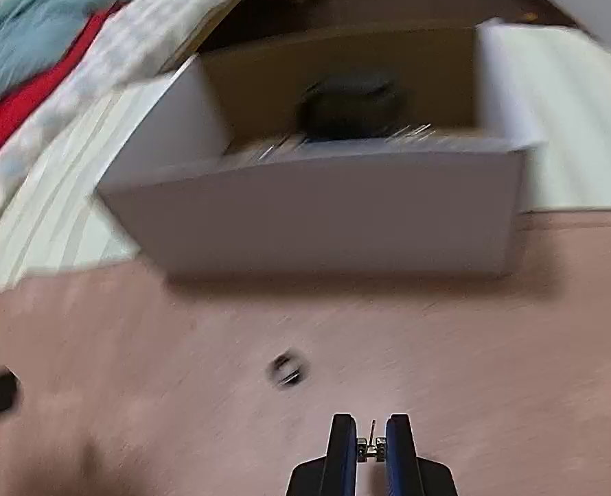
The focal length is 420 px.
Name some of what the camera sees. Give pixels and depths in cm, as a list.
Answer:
- round black case [349,104]: 20.6 cm
- small metal earring [371,447]: 12.0 cm
- pink cloth [579,368]: 13.5 cm
- open white box [318,217]: 16.6 cm

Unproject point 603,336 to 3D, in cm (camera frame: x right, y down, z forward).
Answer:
(12.2, 3.3, 14.0)

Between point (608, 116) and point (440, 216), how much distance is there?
0.616 feet

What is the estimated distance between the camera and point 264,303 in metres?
0.197

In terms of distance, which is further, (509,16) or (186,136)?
(509,16)

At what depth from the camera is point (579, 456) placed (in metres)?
0.114

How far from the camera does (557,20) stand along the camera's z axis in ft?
4.240

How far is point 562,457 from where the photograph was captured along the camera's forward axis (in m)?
0.116

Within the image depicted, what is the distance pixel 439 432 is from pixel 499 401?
0.026m

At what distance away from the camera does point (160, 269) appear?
22.2cm

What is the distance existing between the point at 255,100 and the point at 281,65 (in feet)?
0.106

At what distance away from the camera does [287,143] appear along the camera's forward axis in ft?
0.903

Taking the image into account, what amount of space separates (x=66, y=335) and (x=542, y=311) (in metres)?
0.258

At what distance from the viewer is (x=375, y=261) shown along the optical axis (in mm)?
181

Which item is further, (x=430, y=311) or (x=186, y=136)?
(x=186, y=136)

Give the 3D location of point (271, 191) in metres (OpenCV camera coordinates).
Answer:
(-0.013, -0.021, 0.159)

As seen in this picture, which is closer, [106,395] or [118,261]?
[106,395]

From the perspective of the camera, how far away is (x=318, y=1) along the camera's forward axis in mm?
1964
